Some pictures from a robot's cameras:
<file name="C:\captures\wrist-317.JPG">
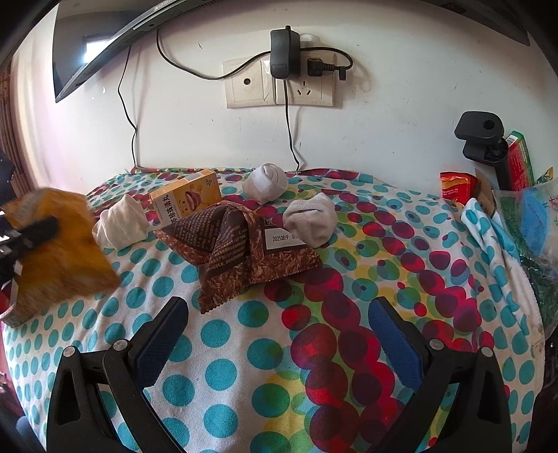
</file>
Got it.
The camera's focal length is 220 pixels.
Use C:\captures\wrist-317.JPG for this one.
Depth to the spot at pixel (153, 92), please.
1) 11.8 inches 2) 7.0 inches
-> 1)
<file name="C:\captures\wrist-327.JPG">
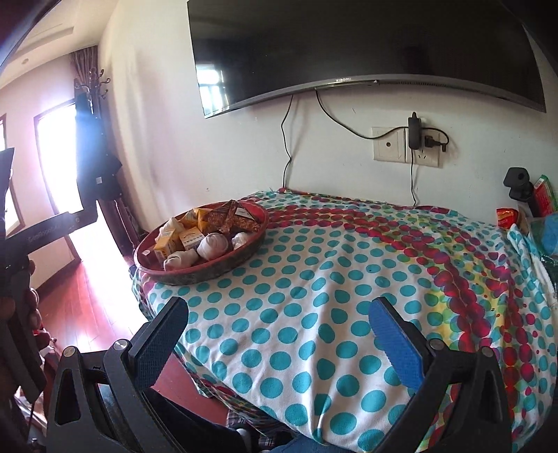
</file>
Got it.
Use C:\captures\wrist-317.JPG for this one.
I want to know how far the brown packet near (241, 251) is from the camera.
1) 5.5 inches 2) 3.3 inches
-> 1)
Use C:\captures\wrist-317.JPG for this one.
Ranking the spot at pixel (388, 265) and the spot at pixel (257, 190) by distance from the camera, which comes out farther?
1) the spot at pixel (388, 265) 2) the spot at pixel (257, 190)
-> 2)
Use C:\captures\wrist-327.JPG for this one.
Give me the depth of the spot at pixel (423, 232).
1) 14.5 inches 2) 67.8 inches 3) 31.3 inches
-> 1)
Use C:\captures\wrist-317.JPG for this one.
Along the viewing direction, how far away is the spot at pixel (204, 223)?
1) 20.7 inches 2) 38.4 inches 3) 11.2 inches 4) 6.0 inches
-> 4)
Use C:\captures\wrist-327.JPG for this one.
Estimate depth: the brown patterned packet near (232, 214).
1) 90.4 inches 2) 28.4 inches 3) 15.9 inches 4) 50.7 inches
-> 3)
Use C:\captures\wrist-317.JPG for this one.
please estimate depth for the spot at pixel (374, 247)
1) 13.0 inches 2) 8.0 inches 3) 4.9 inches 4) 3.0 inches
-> 2)
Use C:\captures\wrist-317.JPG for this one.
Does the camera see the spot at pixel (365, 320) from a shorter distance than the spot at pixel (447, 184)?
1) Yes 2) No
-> 1)
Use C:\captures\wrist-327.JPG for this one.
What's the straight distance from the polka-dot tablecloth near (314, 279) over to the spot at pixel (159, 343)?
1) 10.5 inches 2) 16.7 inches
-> 1)
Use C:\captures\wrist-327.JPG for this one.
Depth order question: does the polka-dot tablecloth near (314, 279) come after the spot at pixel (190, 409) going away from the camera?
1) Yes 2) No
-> 2)
